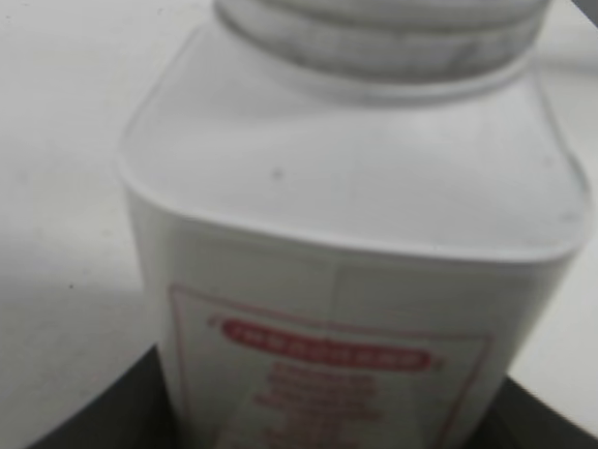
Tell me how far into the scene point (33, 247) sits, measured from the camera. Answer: 158 millimetres
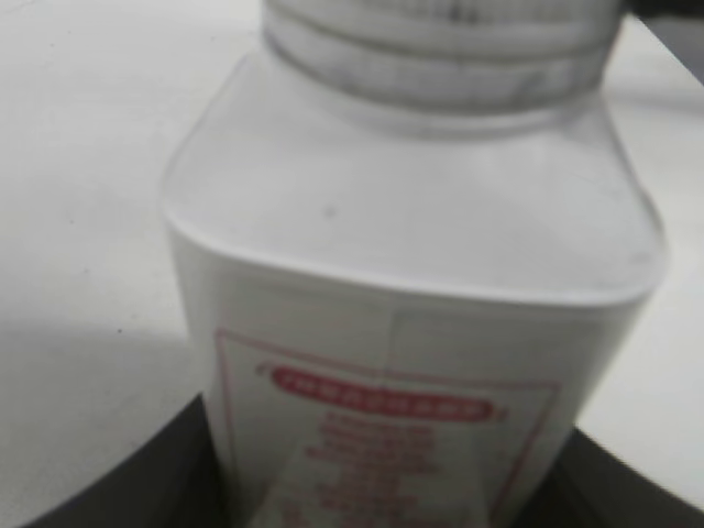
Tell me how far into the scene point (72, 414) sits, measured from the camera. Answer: 131 millimetres
